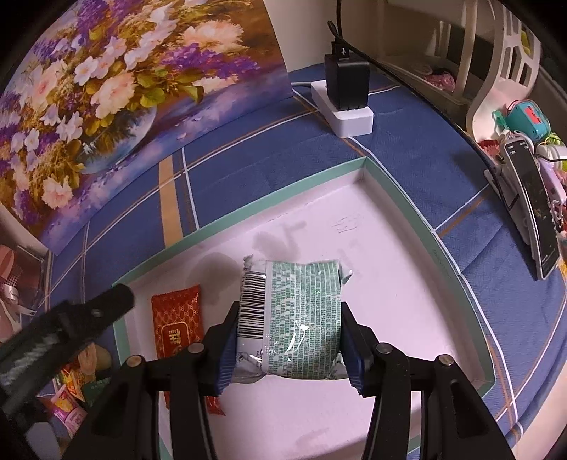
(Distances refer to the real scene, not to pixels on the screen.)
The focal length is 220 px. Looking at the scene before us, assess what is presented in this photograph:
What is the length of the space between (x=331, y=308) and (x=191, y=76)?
0.326 metres

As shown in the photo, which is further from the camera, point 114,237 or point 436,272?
point 114,237

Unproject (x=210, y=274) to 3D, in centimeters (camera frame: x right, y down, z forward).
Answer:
(-7.1, 2.3, 19.2)

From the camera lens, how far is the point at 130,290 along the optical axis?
11.4 centimetres

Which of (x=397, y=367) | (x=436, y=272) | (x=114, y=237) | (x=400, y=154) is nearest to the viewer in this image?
(x=397, y=367)

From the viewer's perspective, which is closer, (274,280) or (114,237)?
(274,280)

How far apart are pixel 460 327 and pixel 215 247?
9.11 inches

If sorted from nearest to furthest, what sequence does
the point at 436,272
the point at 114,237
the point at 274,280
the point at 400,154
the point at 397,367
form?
1. the point at 397,367
2. the point at 274,280
3. the point at 436,272
4. the point at 400,154
5. the point at 114,237

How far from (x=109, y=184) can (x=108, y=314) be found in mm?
302

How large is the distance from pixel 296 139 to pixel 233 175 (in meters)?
0.090

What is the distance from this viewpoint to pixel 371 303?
0.159 metres

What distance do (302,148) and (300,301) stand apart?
19.8 centimetres

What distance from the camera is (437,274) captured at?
0.146 m

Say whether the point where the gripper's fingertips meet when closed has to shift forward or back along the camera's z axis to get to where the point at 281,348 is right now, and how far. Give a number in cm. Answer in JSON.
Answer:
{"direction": "back", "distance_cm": 3.7}

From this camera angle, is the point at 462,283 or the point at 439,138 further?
the point at 439,138

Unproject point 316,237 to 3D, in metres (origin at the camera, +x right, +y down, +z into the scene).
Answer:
(0.026, -0.010, 0.188)

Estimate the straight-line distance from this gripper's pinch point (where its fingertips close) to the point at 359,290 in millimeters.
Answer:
67

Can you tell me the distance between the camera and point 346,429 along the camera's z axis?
0.403 feet

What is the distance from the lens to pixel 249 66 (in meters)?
0.227

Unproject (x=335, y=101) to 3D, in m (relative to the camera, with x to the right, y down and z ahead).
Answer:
(0.057, -0.174, 0.208)

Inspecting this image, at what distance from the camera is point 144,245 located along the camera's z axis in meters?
0.226

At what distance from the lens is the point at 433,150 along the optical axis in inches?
8.06

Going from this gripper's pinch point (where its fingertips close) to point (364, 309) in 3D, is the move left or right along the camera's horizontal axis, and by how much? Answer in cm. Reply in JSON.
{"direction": "right", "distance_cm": 6.0}

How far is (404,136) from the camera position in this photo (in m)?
0.219

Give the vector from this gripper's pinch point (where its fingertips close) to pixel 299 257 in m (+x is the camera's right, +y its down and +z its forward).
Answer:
(0.010, -0.030, 0.055)

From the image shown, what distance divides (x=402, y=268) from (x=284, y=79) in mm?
310

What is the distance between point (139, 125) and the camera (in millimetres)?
226
